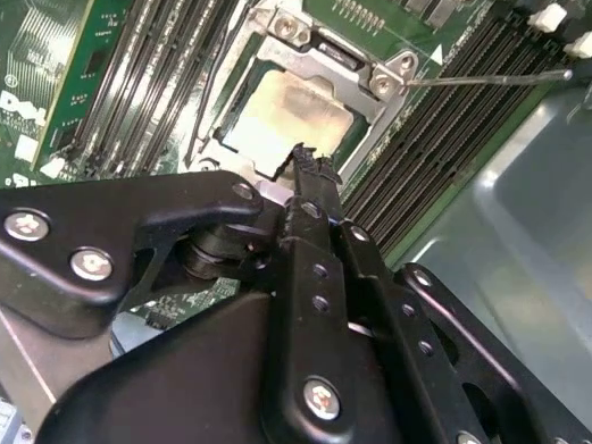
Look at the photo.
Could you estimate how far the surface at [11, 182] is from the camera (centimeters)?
It's 20.2 centimeters away.
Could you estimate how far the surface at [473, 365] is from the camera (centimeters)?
It's 10.3 centimeters away.
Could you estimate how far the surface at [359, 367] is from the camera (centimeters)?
It's 8.4 centimeters away.
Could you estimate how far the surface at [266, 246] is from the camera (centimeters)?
It's 11.5 centimeters away.
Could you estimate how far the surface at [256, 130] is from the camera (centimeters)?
It's 18.9 centimeters away.
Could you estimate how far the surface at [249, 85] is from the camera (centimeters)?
It's 18.0 centimeters away.
